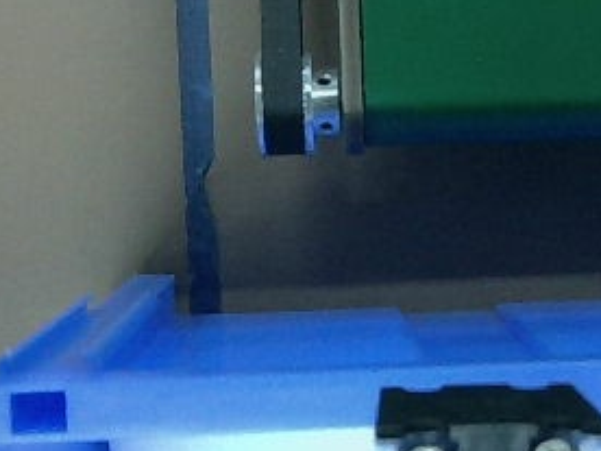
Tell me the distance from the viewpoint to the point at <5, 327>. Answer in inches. 13.4
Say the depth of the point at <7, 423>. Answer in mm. 206
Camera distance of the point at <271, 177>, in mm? 332
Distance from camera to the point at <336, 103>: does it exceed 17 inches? No
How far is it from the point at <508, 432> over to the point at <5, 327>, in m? 0.242
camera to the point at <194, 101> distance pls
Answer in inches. 13.0
